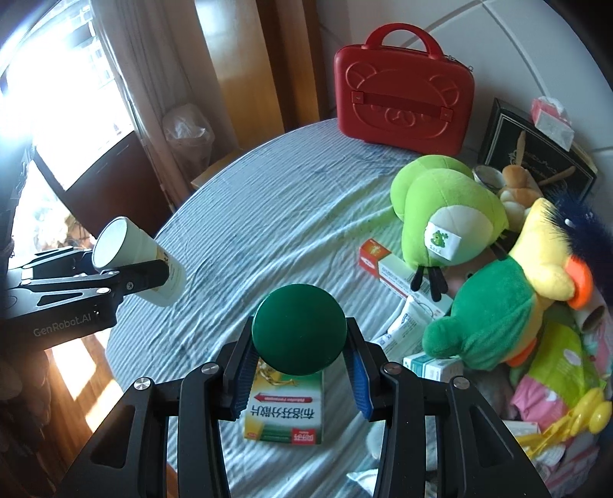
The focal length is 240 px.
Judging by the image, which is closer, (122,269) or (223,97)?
(122,269)

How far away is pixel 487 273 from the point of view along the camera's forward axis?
0.541 feet

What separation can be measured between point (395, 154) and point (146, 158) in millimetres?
1395

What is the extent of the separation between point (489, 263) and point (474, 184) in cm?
8.6

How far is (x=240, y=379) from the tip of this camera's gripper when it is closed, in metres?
0.06

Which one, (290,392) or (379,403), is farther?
(290,392)

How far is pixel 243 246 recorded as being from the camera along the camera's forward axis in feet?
1.23

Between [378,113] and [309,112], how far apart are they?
1.038ft

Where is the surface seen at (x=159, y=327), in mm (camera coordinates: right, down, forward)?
(-223, 103, 314)

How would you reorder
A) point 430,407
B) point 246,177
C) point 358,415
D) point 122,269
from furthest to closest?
1. point 246,177
2. point 358,415
3. point 122,269
4. point 430,407

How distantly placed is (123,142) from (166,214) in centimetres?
57.7

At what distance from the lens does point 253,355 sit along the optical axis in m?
0.10

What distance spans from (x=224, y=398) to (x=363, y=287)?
0.863 ft

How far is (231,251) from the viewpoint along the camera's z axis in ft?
1.23

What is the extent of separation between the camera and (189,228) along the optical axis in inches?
16.68

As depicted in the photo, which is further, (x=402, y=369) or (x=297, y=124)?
(x=297, y=124)

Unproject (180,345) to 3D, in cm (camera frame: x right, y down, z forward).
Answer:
(-17.5, 12.1, 29.4)

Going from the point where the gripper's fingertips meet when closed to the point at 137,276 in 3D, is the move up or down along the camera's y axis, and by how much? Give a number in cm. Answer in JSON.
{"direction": "up", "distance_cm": 2.7}

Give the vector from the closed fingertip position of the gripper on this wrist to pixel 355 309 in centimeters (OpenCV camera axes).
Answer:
(6.8, 2.4, 16.3)

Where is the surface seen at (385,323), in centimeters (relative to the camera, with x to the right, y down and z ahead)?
(10.3, 7.6, 27.2)

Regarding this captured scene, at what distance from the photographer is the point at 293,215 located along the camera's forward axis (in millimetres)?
397

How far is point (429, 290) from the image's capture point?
24.5 cm

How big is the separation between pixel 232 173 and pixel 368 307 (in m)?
0.41

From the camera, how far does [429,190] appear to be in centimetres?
21.1

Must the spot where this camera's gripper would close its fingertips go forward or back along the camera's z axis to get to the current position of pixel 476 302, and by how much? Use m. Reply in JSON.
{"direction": "forward", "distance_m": 0.028}

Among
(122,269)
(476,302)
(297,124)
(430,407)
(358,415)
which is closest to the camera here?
(430,407)

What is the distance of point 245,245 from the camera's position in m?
0.38
